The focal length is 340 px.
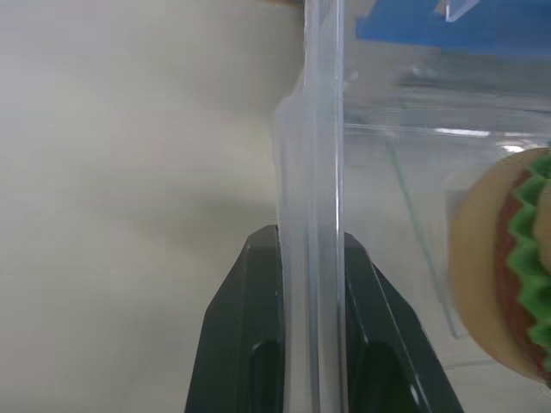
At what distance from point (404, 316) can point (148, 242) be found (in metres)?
0.12

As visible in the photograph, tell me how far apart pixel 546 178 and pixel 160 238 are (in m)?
0.14

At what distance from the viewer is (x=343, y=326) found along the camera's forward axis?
2.50 inches

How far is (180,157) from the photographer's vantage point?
0.17m

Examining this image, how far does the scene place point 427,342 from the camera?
6.3 centimetres

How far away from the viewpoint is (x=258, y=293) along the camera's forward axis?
66 millimetres

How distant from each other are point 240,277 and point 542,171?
96 mm

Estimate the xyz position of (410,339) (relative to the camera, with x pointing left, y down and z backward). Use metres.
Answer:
(-0.025, 0.024, -0.062)

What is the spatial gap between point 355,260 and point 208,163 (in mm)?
111

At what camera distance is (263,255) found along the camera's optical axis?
2.97 inches

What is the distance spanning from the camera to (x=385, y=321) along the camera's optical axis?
63 mm

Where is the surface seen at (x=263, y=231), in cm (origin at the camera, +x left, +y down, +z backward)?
(0.3, 0.6, -8.4)

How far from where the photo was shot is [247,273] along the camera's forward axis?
2.80 inches

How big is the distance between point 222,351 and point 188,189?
112mm

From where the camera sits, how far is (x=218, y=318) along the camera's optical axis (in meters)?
0.06

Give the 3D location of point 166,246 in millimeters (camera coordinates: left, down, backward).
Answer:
(48, 17, -150)

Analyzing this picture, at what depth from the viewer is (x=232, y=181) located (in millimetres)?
167
